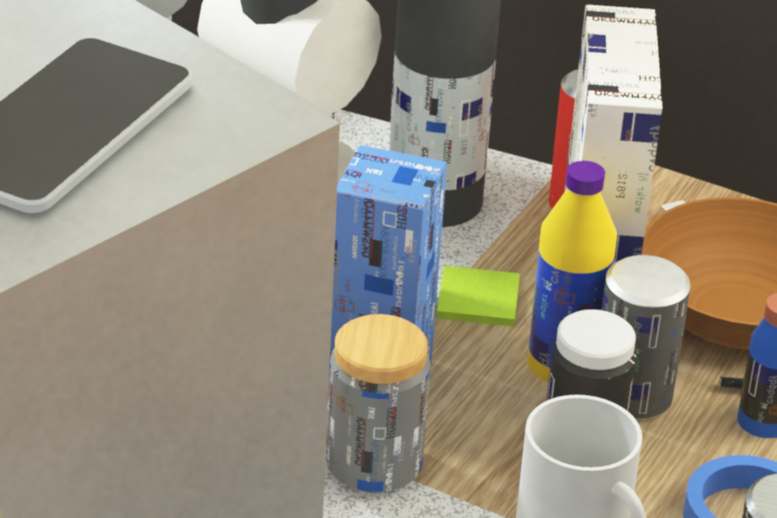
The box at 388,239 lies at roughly 6 feet from the camera.
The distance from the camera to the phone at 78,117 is 4 feet.
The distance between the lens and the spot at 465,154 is 7 feet.
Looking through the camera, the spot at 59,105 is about 4 feet away.
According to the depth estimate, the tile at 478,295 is 7 feet from the camera.
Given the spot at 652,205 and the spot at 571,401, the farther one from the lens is the spot at 652,205.
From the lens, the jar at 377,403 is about 6 feet away.
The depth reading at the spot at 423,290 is 6 feet.
